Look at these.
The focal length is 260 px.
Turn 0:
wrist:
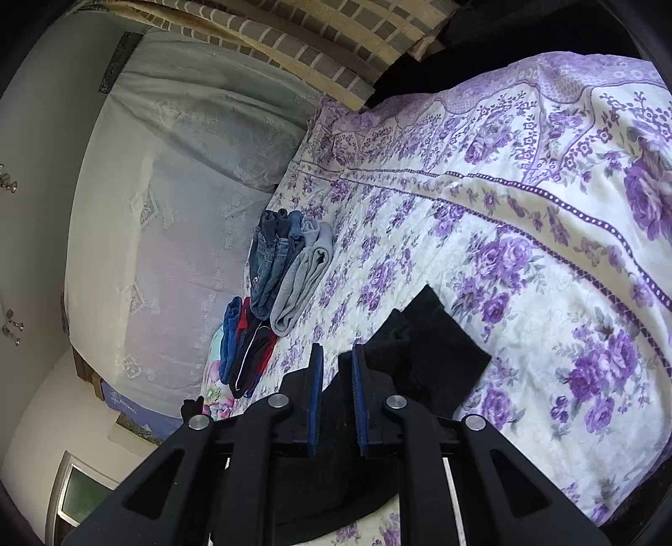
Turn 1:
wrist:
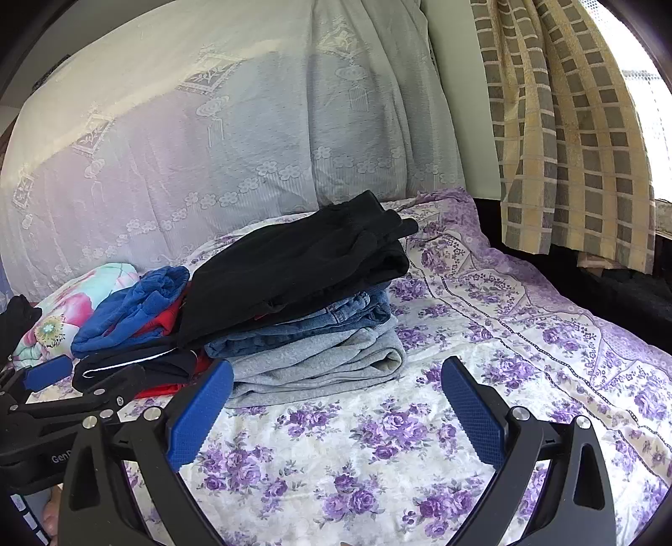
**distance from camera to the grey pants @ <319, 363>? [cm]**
28.4

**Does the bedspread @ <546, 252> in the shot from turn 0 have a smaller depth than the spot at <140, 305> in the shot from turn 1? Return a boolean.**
true

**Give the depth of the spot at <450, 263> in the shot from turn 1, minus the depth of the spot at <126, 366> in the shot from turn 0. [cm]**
-53.7

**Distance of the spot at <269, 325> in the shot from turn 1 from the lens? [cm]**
26.0

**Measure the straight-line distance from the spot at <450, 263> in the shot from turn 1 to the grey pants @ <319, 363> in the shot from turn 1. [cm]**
38.9

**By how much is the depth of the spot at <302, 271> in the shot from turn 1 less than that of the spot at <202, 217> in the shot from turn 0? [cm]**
61.2

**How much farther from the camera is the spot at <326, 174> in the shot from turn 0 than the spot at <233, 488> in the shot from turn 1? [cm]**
53.2

